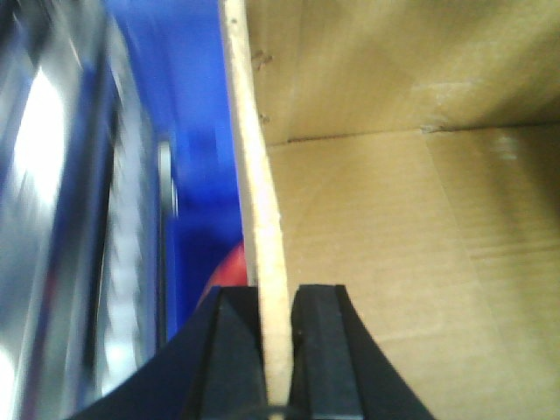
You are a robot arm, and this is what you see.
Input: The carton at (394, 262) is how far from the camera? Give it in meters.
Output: Roughly 0.303 m
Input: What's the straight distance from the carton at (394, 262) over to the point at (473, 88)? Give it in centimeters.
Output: Roughly 13.9 cm
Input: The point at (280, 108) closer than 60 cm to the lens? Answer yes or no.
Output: Yes
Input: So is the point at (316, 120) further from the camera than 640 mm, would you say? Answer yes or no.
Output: No
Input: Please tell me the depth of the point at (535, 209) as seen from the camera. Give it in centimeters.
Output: Roughly 33.5 cm
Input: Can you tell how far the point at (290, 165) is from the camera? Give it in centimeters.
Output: Roughly 33.7 cm
